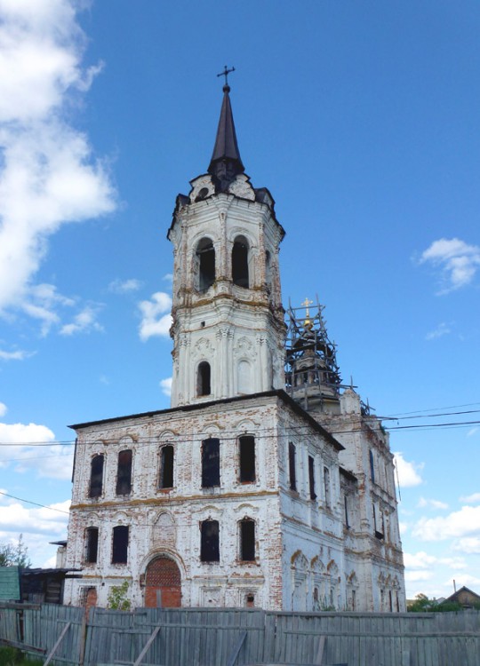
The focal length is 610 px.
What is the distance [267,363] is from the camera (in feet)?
102

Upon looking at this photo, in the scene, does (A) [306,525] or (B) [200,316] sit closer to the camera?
(A) [306,525]

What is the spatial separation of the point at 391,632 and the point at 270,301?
2165 centimetres

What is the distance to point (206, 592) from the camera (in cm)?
2361

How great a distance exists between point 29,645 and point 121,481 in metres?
9.73

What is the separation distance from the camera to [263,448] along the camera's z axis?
24.7 metres

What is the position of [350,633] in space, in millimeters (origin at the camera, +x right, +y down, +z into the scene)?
(2520, 6852, 13805)

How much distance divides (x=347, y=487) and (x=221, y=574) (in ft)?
52.4

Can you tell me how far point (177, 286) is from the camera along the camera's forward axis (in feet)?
111

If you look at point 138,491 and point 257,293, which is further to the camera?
point 257,293

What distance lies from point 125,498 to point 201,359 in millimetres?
8065

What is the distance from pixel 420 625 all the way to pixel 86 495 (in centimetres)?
1826

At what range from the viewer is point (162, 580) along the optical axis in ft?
81.1

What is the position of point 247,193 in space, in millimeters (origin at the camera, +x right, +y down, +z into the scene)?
(431, -7990, 34594)

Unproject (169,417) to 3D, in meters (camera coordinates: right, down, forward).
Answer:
(-3.17, 3.81, 27.22)

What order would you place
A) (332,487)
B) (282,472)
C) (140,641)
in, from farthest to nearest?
(332,487) → (282,472) → (140,641)

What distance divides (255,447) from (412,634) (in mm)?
12220

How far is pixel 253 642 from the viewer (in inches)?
577

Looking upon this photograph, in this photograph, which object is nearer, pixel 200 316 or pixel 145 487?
pixel 145 487

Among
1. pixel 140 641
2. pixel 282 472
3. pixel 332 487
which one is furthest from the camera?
pixel 332 487

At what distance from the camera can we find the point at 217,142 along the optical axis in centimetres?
3838

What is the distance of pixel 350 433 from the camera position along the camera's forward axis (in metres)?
40.7

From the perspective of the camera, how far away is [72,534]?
27.2 metres
